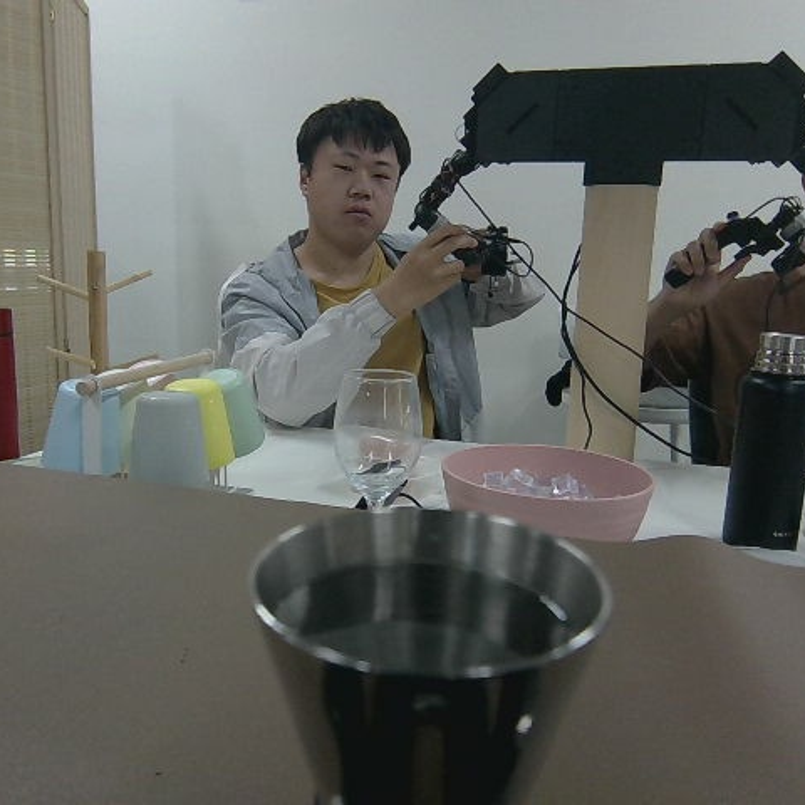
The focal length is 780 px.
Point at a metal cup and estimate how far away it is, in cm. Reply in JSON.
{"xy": [428, 633], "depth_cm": 24.0}
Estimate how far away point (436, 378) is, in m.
1.375
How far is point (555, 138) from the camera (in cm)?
106.4
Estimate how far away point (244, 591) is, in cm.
44.6
